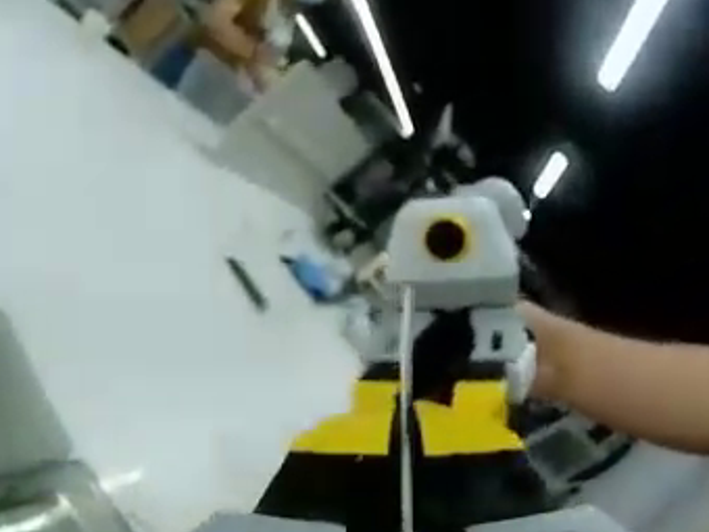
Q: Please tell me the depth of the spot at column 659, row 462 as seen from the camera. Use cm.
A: About 202 cm from the camera.
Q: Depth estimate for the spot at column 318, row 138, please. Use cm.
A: Roughly 145 cm from the viewpoint.
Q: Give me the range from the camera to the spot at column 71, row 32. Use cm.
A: It's roughly 76 cm from the lens.
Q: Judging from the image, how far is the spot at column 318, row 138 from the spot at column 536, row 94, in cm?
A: Straight line: 313 cm.
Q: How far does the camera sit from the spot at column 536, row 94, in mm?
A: Looks like 3696 mm.
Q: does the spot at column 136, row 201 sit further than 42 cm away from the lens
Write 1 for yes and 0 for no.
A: 1
